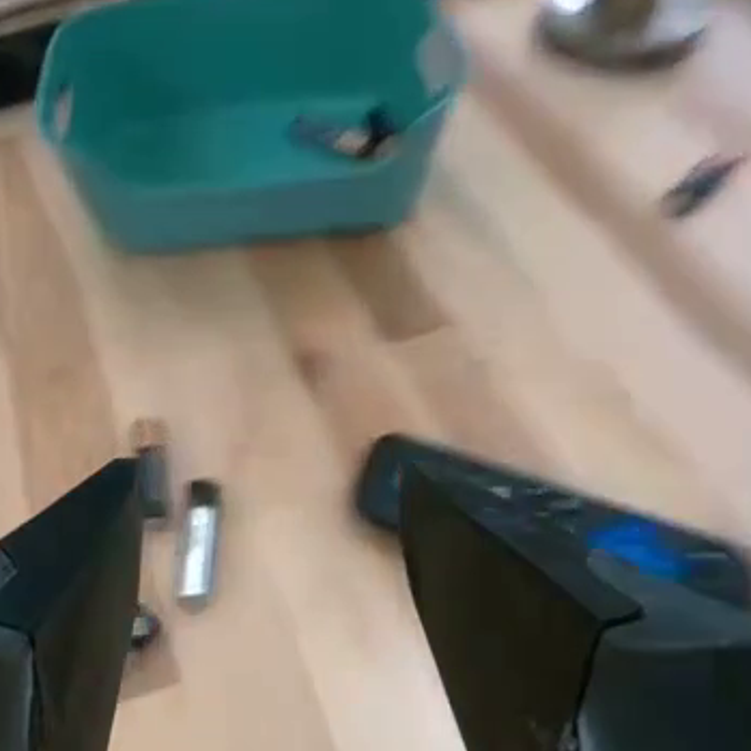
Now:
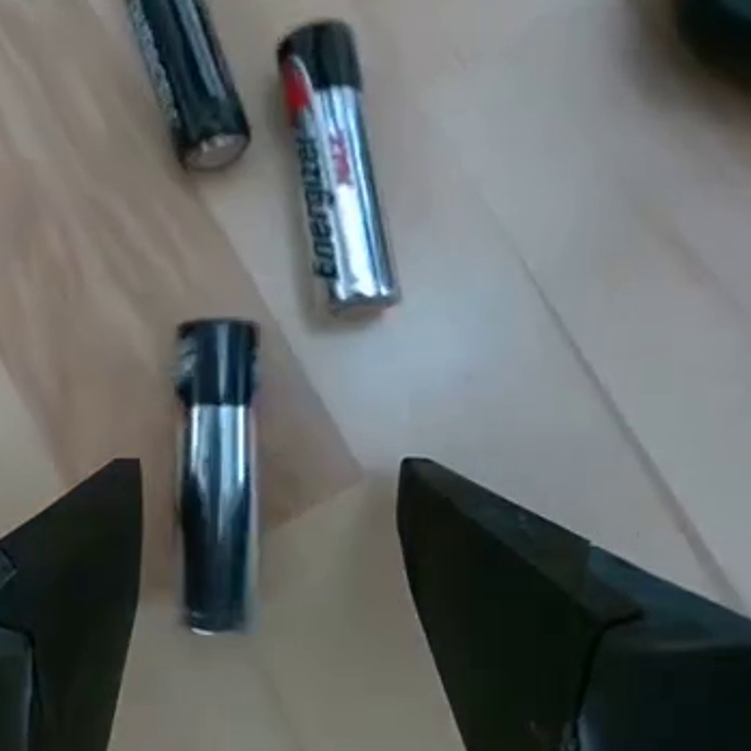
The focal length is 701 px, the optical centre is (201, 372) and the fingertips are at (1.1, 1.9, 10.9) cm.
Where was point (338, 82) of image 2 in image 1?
[206, 504]
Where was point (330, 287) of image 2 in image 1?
[181, 591]
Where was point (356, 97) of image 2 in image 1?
[211, 511]
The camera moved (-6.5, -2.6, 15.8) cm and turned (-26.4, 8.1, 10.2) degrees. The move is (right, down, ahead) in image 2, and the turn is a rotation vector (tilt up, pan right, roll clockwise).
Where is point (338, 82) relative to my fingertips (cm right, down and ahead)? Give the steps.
Match in image 1: (206, 504)
Lens distortion: small
Corrected for the turn = (206, 504) rotated by (26.4, -8.1, -10.2) degrees = (98, 182)
Parallax in x = 98 − 338 = -240 px
Pixels from centre = 98 − 201 = -103 px
Depth = (focal length × move right − pixels from centre × move ahead) / parallax = (701 × (-6.5) − (-103) × 15.8) / (-240) = (-4556.5 − (-1627.4)) / (-240) = -2929.1 / (-240) = 12.2 cm
Right of the camera = (x − centre x) × depth / focal length = (338 − 201) × 12.2 / 701 = 2.4 cm
Down from the camera = (y − centre y) × depth / focal length = (82 − 372) × 12.2 / 701 = -5.0 cm
Offset = (right, down, depth) − fingertips = (2.4, -5.0, 12.2) − (1.1, 1.9, 10.9) = (1.3, -6.9, 1.3) cm
Between the fingers? no
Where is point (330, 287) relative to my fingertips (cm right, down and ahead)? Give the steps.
Match in image 1: (181, 591)
Lens distortion: small
Corrected for the turn = (181, 591) rotated by (26.4, -8.1, -10.2) degrees = (92, 271)
Parallax in x = 92 − 330 = -238 px
Pixels from centre = 92 − 201 = -109 px
Depth = (focal length × move right − pixels from centre × move ahead) / parallax = (701 × (-6.5) − (-109) × 15.8) / (-238) = (-4556.5 − (-1722.2)) / (-238) = -2834.3 / (-238) = 11.9 cm
Right of the camera = (x − centre x) × depth / focal length = (330 − 201) × 11.9 / 701 = 2.2 cm
Down from the camera = (y − centre y) × depth / focal length = (287 − 372) × 11.9 / 701 = -1.4 cm
Offset = (right, down, depth) − fingertips = (2.2, -1.4, 11.9) − (1.1, 1.9, 10.9) = (1.1, -3.3, 1.0) cm
Between the fingers? no
